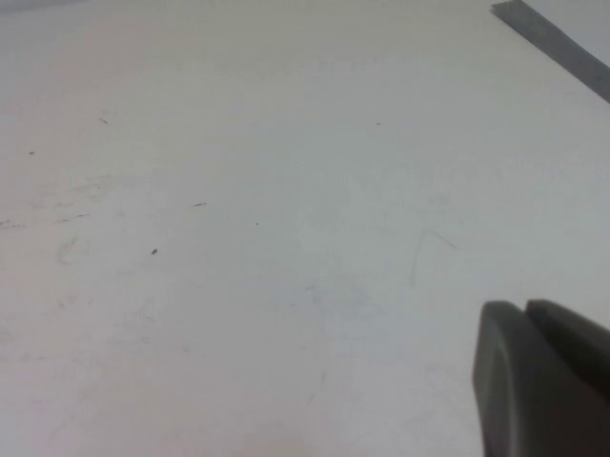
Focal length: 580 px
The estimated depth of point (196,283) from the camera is 34.8cm.
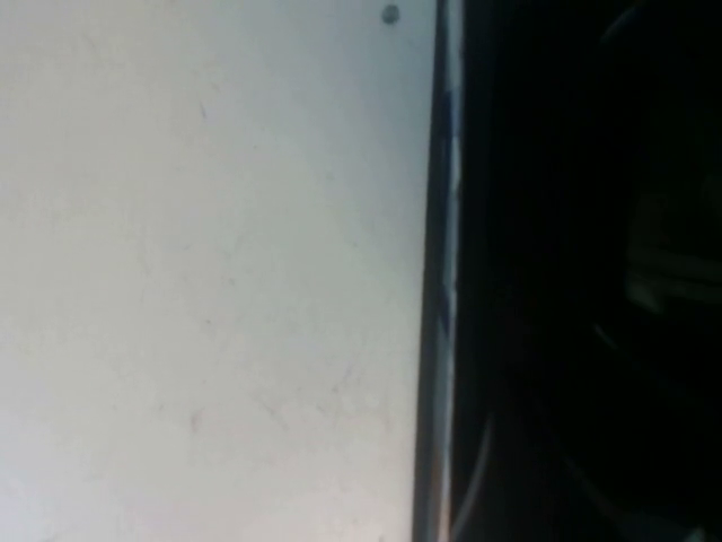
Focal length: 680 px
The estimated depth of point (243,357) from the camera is 15.3cm.
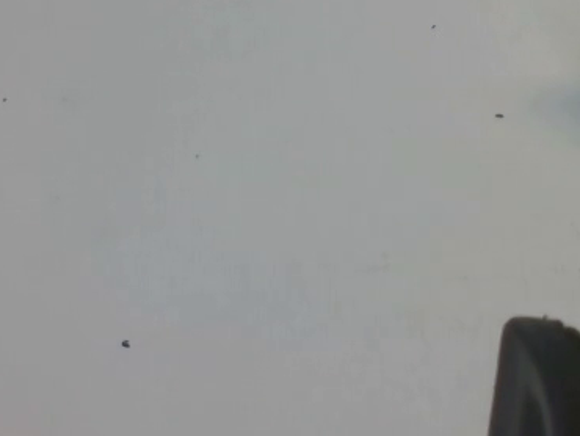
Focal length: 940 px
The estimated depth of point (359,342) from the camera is 27.5cm.
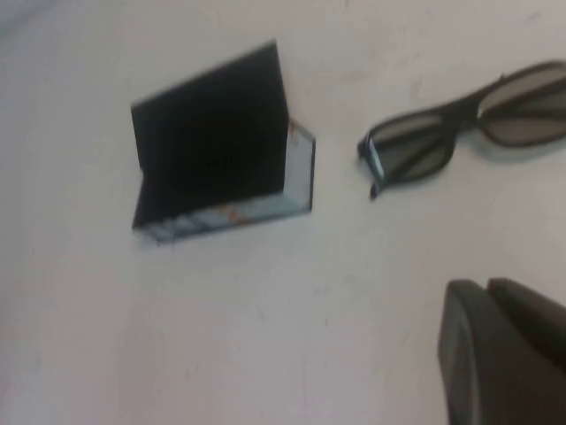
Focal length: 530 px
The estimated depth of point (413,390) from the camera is 32.4cm.
